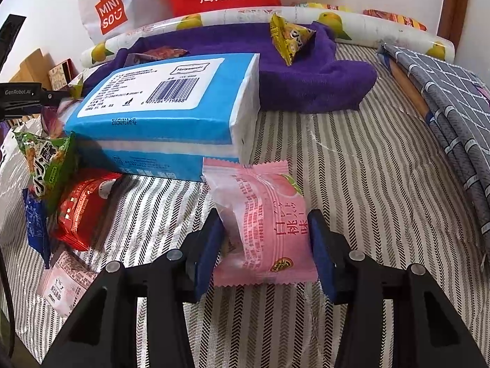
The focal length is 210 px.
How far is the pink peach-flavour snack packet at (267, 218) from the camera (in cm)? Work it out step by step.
Physical size ≈ 4.1 cm
Endpoints: (223, 223), (306, 215)
Size in pixels = √((306 - 223)² + (223 - 215)²) = 83 px
Depth = focal length × physical size / size in pixels = 210 × 4.1 / 83 = 10.4 cm
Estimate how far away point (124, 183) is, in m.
0.14
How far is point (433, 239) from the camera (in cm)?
10.7
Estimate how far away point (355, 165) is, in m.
0.15
